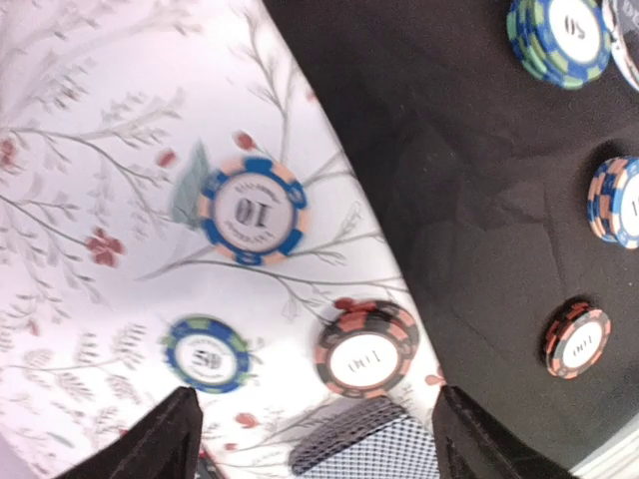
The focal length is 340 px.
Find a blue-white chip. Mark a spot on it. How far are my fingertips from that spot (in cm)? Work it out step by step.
Where the fingertips would meet: pixel (317, 407), depth ≈ 9.4 cm
Blue-white chip: pixel (254, 204), depth ≈ 11.9 cm
Ahead = object depth − fingertip depth = 11.9 − 9.4 = 2.5 cm
Right of the fingertips ≈ -2.3 cm
Down from the fingertips ≈ -6.3 cm
Distance = √(ahead² + right² + down²) = √(2.5² + (-2.3)² + (-6.3)²) = 7.2 cm
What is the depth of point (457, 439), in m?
0.08
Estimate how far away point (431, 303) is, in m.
0.13
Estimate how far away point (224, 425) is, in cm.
14.9
